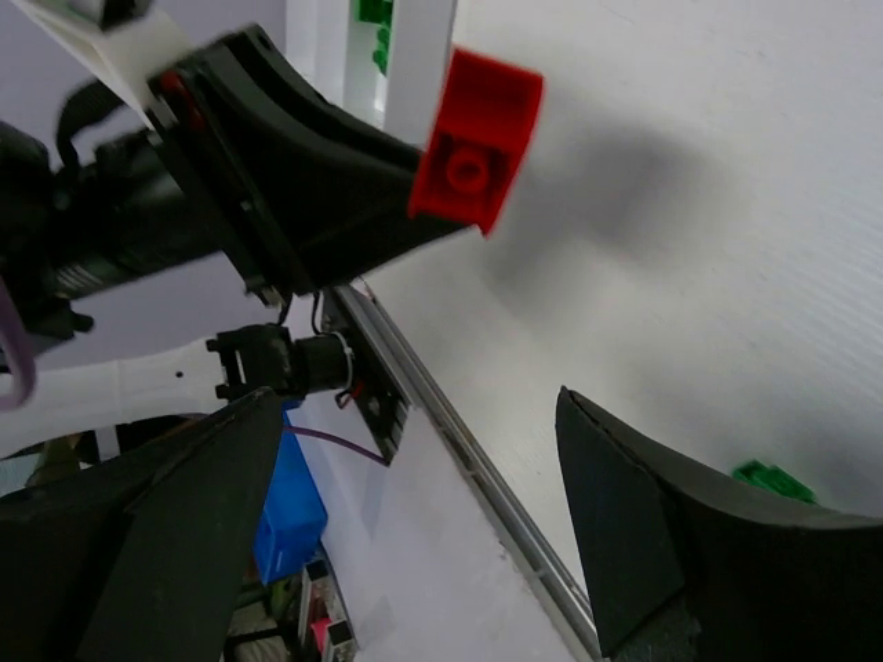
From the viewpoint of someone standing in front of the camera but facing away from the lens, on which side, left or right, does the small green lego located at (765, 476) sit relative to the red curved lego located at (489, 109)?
Right.
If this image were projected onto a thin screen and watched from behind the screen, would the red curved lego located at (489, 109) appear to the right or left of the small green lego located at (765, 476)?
Right.
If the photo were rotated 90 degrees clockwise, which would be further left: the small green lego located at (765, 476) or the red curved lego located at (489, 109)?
The small green lego.
